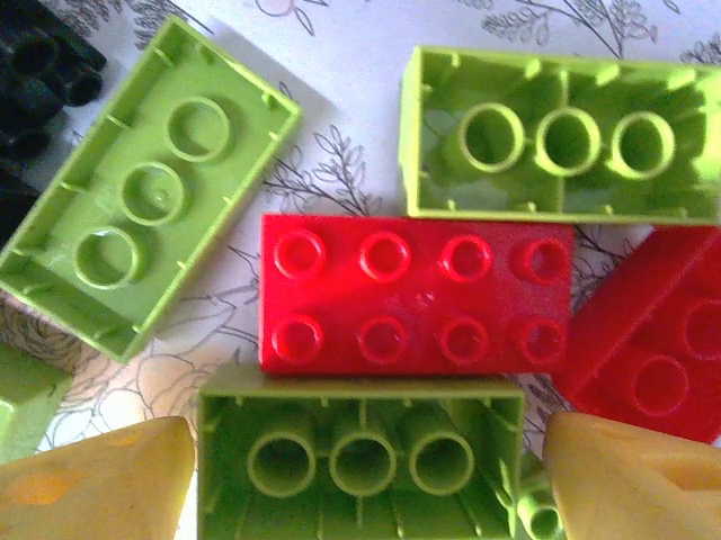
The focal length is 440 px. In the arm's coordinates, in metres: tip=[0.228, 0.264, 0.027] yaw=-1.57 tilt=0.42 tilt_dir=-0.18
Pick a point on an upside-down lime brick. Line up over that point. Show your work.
Upside-down lime brick: at (361, 461)
Going straight down, the gripper lands at: (369, 437)
Gap right in the image ~ -0.001 m
Gap up in the image ~ -0.005 m
Image right, in the arm's axes = (cos(yaw), sin(yaw)) = (cos(-1.57), sin(-1.57)) = (0.001, -1.000)
Image up, in the arm's axes = (-sin(yaw), cos(yaw)) = (1.000, 0.001)
Move = gap right * image right + gap up * image up = -0.001 * (0.001, -1.000) + (-0.005) * (1.000, 0.001) = (-0.005, 0.001) m
Goal = tip + move = (0.228, 0.264) + (-0.005, 0.001) = (0.223, 0.265) m
Length of the move = sqrt((-0.005)**2 + 0.001**2) = 0.005 m
Lined up to begin with (within 0.02 m)? 0.005 < 0.02, so yes
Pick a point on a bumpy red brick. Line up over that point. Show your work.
Bumpy red brick: at (415, 295)
Going straight down, the gripper lands at: (369, 437)
Gap right in the image ~ 0.009 m
Gap up in the image ~ 0.030 m
Image right, in the arm's axes = (cos(yaw), sin(yaw)) = (cos(-1.57), sin(-1.57)) = (0.001, -1.000)
Image up, in the arm's axes = (-sin(yaw), cos(yaw)) = (1.000, 0.001)
Move = gap right * image right + gap up * image up = 0.009 * (0.001, -1.000) + 0.030 * (1.000, 0.001) = (0.030, -0.009) m
Goal = tip + move = (0.228, 0.264) + (0.030, -0.009) = (0.258, 0.255) m
Length of the move = sqrt(0.030**2 + (-0.009)**2) = 0.031 m
Lined up to begin with (within 0.02 m)? 0.031 >= 0.02, so no
